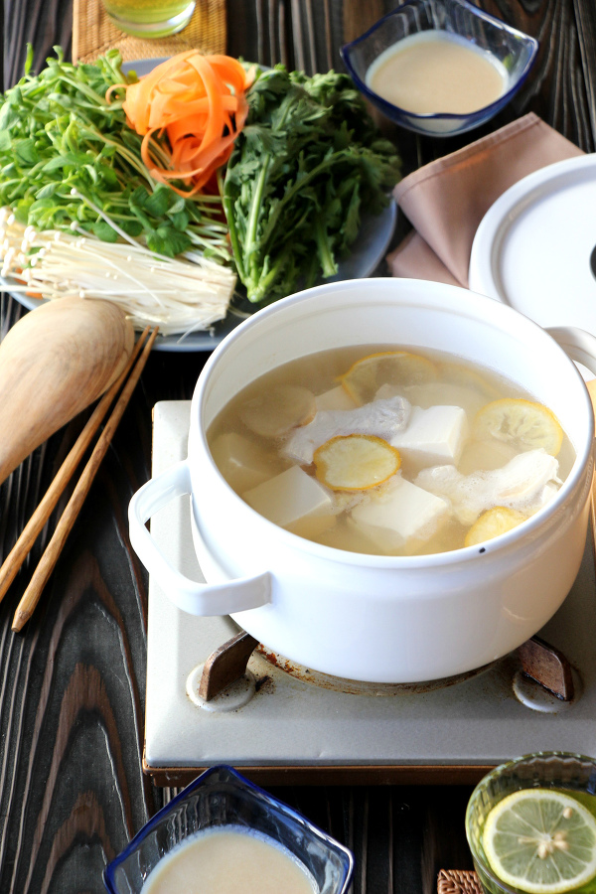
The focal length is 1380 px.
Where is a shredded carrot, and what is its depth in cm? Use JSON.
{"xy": [190, 115], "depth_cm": 95.1}
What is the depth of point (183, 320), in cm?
94.7
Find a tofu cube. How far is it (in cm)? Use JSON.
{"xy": [400, 516], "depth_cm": 71.0}
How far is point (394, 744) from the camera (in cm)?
70.1
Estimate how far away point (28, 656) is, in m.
0.789
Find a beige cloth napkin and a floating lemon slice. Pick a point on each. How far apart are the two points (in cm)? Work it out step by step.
Beige cloth napkin: at (467, 197), depth ≈ 97.5 cm
Floating lemon slice: at (385, 373), depth ≈ 78.1 cm
Gap in the image plane ≈ 15.2 cm
Depth gap = 97.5 − 78.1 = 19.4 cm
Distance = √(gap in the image plane² + depth gap²) = √(15.2² + 19.4²) = 24.6 cm
